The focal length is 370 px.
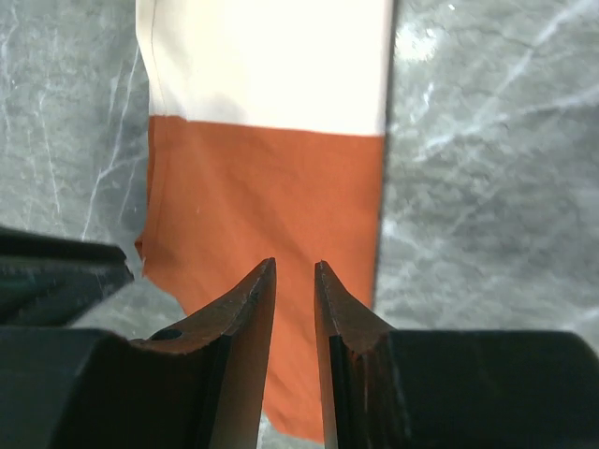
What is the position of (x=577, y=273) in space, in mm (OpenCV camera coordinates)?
(127, 24, 171)

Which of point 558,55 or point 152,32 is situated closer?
point 558,55

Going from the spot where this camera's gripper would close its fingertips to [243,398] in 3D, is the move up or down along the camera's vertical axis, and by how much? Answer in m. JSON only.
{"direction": "down", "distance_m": 0.021}

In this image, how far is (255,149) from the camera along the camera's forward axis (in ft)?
0.702

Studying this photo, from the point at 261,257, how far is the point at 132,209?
115 millimetres

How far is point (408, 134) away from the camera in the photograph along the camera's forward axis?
18.2cm

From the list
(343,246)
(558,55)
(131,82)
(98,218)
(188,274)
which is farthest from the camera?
(98,218)

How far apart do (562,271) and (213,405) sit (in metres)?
0.178

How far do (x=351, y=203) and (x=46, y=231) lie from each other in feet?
0.969

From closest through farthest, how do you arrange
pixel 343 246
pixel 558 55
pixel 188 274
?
pixel 558 55, pixel 343 246, pixel 188 274

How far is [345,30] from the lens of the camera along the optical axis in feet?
0.582

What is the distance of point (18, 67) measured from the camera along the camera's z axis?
0.280 meters

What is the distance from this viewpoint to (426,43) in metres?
0.166

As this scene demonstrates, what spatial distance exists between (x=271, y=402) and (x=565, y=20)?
11.26 inches

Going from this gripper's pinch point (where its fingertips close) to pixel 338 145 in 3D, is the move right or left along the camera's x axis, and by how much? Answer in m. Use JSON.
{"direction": "right", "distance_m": 0.022}

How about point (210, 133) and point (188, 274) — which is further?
point (188, 274)

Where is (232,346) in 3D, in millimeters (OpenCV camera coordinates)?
(-14, 24, 70)

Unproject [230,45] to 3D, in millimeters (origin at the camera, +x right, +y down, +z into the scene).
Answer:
(-42, -99, 204)

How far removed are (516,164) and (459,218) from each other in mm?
36

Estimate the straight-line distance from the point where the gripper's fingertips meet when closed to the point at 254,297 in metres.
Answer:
0.050

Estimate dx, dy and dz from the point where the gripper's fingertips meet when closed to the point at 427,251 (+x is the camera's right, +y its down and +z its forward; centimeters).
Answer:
(7.0, -0.3, 4.7)

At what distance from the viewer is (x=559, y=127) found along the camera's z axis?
0.156 meters

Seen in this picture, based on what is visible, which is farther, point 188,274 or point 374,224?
point 188,274

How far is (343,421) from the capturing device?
0.059 meters

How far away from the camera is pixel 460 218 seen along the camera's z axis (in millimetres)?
184

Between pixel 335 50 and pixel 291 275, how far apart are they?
13.2 cm

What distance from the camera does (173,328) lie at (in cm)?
7.9
